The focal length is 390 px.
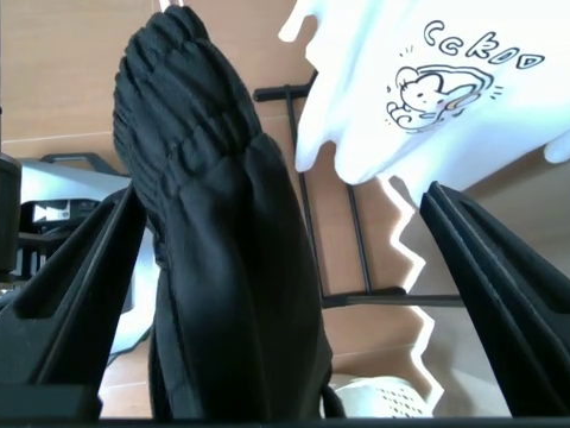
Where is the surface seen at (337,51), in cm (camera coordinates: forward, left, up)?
(60.3, -8.2, 25.4)

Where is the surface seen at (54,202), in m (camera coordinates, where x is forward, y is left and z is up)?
(0.948, 0.601, 0.030)

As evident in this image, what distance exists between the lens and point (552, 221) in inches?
31.19

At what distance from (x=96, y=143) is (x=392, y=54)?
97.6cm

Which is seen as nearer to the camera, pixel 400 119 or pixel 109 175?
pixel 400 119

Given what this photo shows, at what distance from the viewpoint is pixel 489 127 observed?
700mm

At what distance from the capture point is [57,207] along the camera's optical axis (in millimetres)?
951

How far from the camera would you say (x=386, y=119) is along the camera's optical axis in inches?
28.87

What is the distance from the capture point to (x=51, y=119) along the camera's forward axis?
46.62 inches

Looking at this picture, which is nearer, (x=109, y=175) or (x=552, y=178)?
(x=552, y=178)

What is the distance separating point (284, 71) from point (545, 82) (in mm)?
999

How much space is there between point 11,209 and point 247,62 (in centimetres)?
113.8

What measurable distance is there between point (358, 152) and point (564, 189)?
0.392 meters

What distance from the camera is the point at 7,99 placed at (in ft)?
3.844

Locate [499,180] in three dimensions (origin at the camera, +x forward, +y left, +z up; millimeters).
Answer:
(849, -458, 73)

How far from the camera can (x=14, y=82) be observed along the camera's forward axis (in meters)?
1.183

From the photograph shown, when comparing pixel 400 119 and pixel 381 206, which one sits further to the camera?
pixel 381 206

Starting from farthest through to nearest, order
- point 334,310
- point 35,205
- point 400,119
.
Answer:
point 334,310 > point 35,205 > point 400,119

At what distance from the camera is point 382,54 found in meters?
0.630

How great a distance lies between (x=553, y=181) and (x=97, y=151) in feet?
3.955

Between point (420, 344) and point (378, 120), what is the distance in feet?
2.831

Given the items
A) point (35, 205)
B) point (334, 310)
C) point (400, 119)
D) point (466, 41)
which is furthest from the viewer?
point (334, 310)

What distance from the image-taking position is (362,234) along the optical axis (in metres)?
1.318
